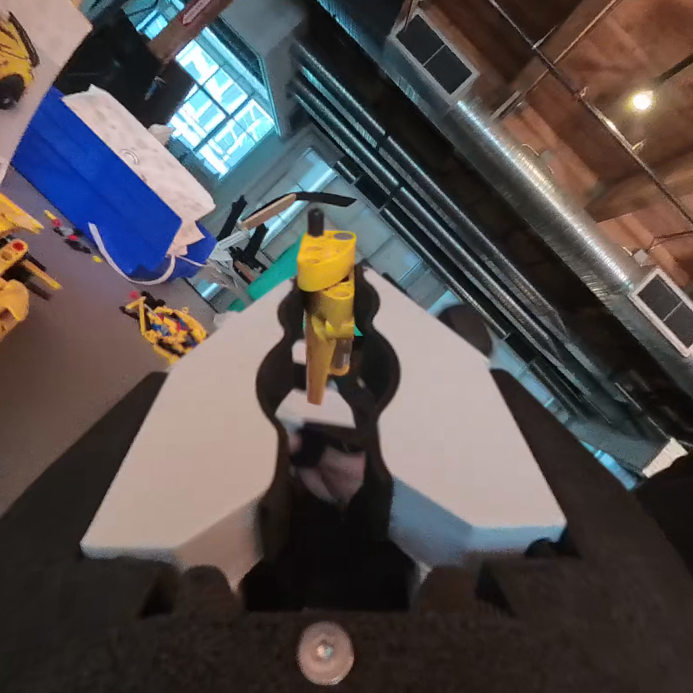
Question: Which object lies further away from the lens, the surface at <15, 674> or the surface at <595, 157>? Return JSON.
Answer: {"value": "surface at <595, 157>"}

Question: Tell me how far into the scene the surface at <59, 377> sits, measured from the camera. In cm, please. Return JSON.
Answer: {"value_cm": 29.5}

Question: The surface at <338, 517> is how far from the camera? In cm, please. Return JSON.
Answer: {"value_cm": 31.4}

Question: What's the depth of the surface at <477, 159> in this frame? In cm, please. Return JSON.
Answer: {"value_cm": 384.4}

Question: Is the surface at <53, 14> out past 20 cm from the camera? Return JSON.
Answer: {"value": true}

